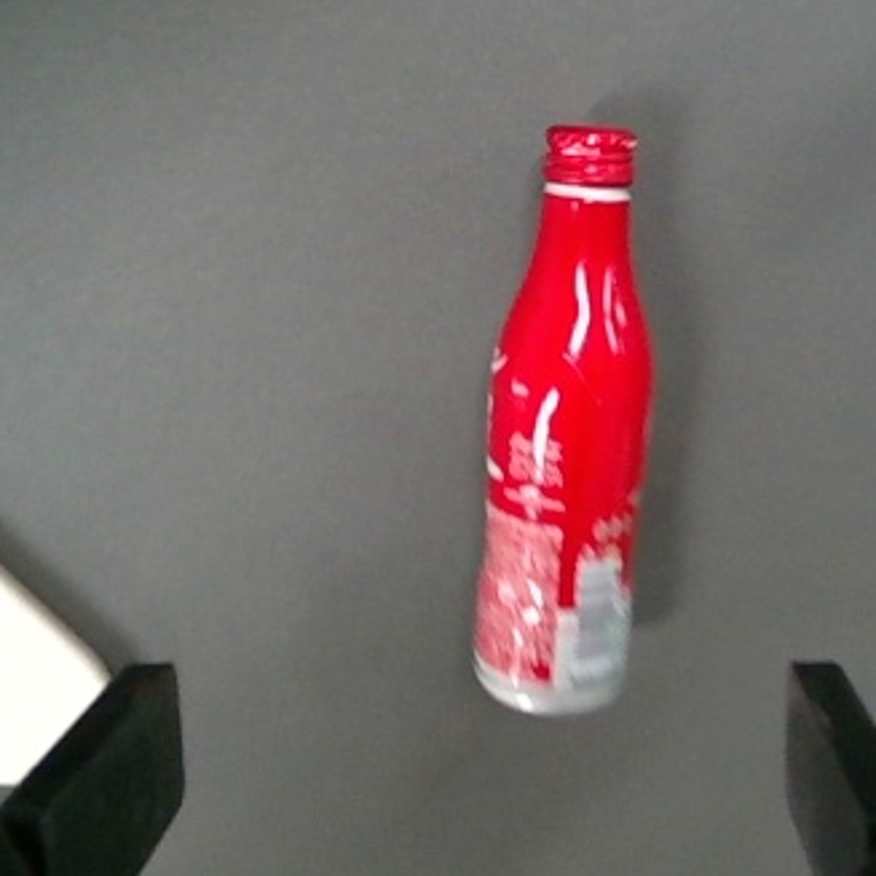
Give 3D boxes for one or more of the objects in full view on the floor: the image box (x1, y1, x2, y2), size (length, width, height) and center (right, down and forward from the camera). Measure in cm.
1. red bottle: [474, 126, 651, 715]; [17.2, 4.7, 5.6]; [4.0, -0.8, 31.8] cm

